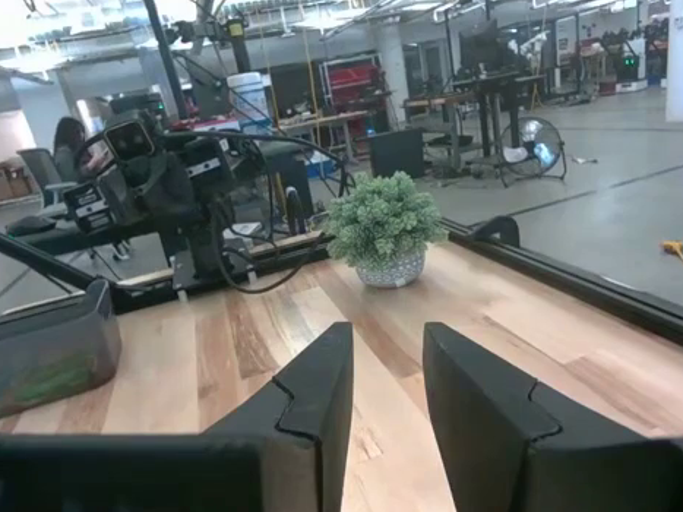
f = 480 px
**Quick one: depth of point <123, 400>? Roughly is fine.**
Depth: 0.48 meters.

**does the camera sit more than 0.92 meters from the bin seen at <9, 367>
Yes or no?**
No

